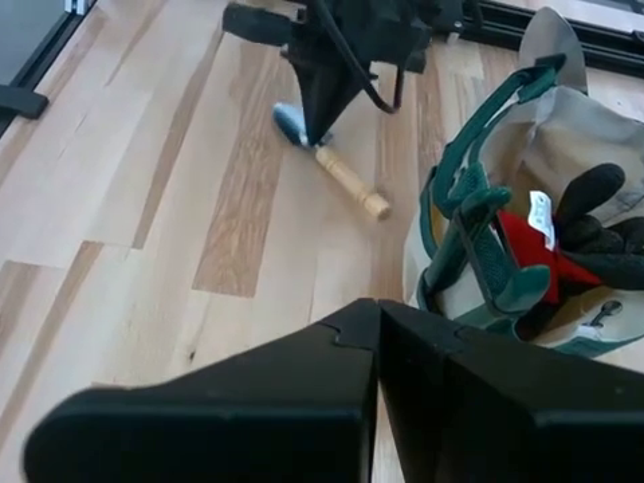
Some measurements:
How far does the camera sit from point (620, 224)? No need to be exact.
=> Approx. 25 cm
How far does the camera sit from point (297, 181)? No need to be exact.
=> Approx. 39 cm
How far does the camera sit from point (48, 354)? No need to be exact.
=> Approx. 28 cm
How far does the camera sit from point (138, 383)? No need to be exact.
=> Approx. 28 cm
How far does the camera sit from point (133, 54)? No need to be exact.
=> Approx. 45 cm
